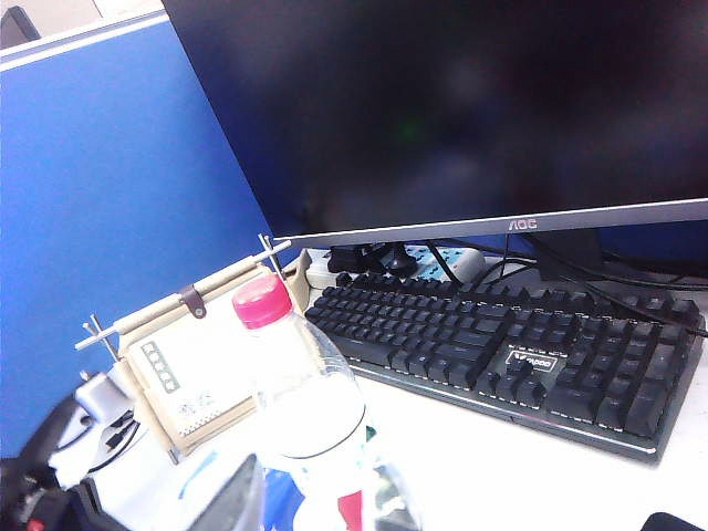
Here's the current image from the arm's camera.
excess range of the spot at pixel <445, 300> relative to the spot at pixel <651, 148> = 203 mm
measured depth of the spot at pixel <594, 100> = 339 mm
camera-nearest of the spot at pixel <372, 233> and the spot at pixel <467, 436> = the spot at pixel <467, 436>
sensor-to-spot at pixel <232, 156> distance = 817 mm
